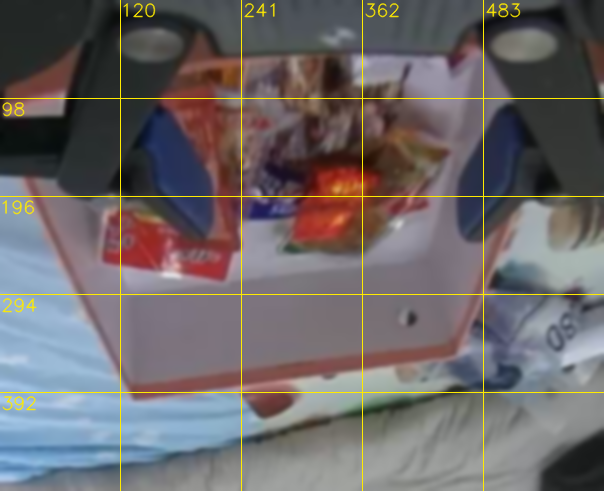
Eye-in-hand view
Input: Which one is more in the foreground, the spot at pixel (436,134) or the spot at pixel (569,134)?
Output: The spot at pixel (569,134)
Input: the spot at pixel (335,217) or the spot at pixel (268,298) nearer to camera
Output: The spot at pixel (335,217)
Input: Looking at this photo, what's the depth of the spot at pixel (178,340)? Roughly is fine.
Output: Approx. 57 centimeters
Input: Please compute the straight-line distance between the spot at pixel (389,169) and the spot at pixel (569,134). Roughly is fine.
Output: Approx. 41 centimeters
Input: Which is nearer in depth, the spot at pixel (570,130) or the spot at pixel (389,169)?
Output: The spot at pixel (570,130)
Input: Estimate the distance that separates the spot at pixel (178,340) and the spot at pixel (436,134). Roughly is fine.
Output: Approx. 29 centimeters
